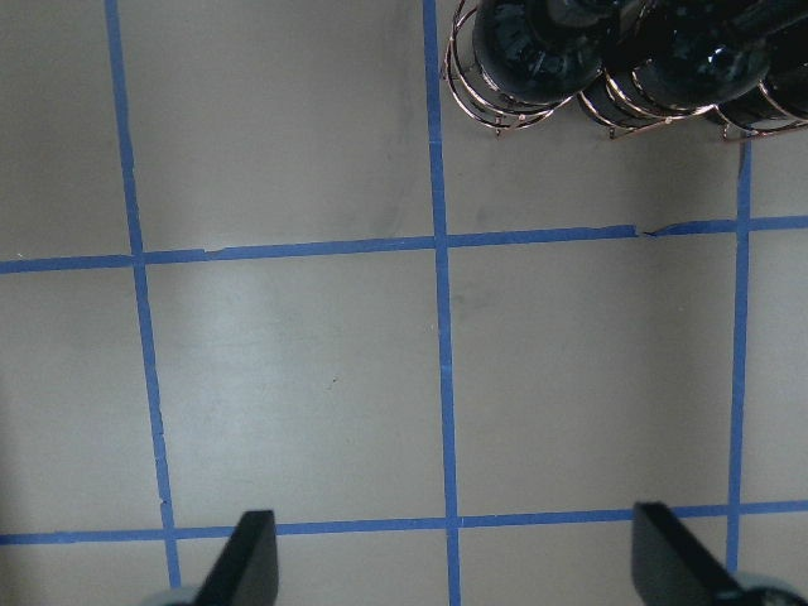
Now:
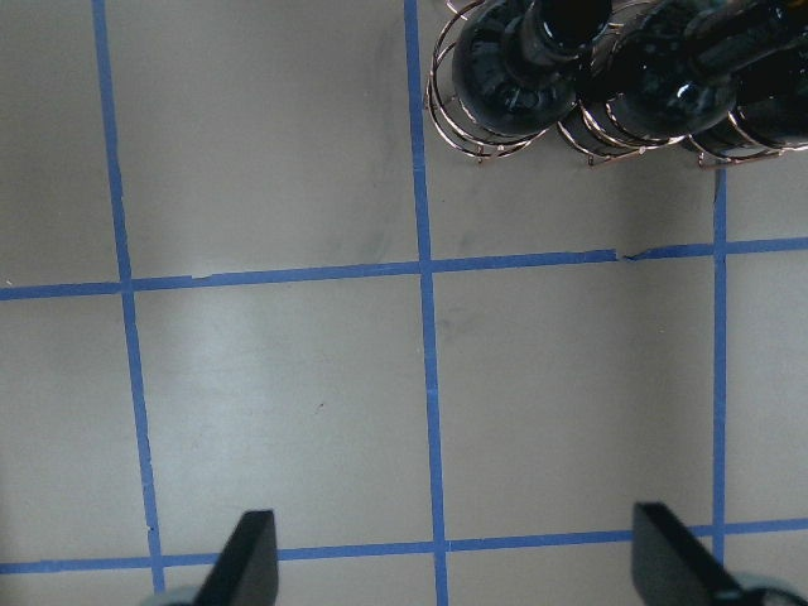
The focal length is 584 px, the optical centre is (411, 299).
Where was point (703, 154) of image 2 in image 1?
[729, 127]
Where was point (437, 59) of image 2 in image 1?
[457, 25]
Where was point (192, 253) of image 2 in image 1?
[204, 225]
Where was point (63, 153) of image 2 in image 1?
[74, 123]
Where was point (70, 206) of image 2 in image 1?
[80, 177]
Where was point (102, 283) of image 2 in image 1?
[114, 256]
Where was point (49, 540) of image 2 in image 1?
[64, 512]
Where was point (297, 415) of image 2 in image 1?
[309, 391]
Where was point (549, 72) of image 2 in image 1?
[576, 35]
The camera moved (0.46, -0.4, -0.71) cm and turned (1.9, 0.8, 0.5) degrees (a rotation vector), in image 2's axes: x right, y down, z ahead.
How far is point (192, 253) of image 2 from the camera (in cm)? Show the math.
Same point in image 1: (204, 225)
Lens distortion: small
Corrected for the turn = (204, 225) rotated by (-1.9, -0.8, -0.5) degrees = (195, 246)
Parallax in y = 246 − 253 = -7 px, too small to triangulate
Depth by eye ≈ 47.4 cm
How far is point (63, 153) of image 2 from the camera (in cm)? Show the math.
Same point in image 1: (74, 123)
Lens distortion: small
Corrected for the turn = (74, 123) rotated by (-1.9, -0.8, -0.5) degrees = (65, 146)
Parallax in y = 146 − 153 = -7 px, too small to triangulate
Depth by eye ≈ 46.6 cm
